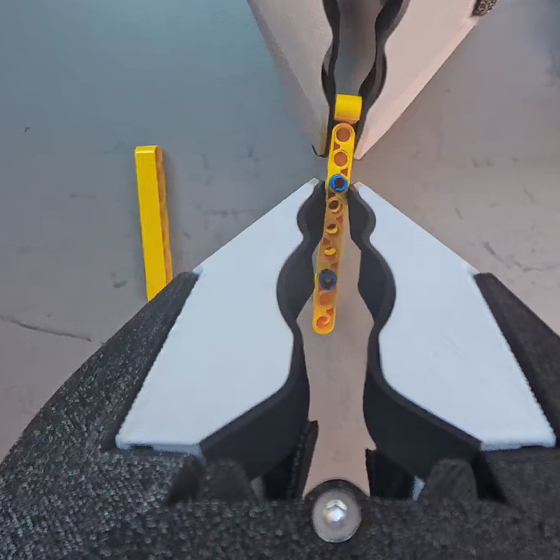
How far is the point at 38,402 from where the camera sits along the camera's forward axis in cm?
21.4

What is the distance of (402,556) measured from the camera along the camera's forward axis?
0.050 metres

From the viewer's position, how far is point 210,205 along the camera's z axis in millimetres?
184

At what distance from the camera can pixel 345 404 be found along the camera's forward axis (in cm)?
19.2

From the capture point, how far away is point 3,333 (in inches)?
8.28

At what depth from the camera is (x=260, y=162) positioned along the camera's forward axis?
0.580ft

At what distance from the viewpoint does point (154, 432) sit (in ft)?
0.232
